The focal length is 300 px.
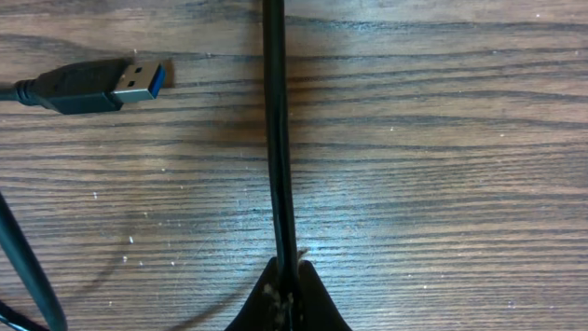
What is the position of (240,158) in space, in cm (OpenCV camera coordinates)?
(-2.0, -0.3, 11.3)

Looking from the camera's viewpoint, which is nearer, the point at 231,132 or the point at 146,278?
the point at 231,132

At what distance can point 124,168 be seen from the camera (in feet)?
0.374

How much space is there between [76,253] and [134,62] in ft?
0.282

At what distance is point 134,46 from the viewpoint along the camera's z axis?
0.099 m

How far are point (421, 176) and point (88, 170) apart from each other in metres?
0.127

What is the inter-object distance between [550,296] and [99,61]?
0.689 feet

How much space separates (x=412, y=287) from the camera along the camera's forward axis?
136mm

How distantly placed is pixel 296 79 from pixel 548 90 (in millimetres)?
88

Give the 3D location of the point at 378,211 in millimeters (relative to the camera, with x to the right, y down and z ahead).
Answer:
(34, 18, 121)

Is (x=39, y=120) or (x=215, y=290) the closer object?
(x=39, y=120)

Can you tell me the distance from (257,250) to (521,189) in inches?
4.29

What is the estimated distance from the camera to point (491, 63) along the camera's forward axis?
0.332ft

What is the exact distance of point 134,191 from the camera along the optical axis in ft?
0.385

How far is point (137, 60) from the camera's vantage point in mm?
100

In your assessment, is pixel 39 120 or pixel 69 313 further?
pixel 69 313

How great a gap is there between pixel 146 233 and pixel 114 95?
60 mm

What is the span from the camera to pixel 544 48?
0.100m

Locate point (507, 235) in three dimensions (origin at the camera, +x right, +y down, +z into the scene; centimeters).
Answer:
(9.0, 2.9, 12.6)

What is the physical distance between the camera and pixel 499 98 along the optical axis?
105mm

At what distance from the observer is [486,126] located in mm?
109
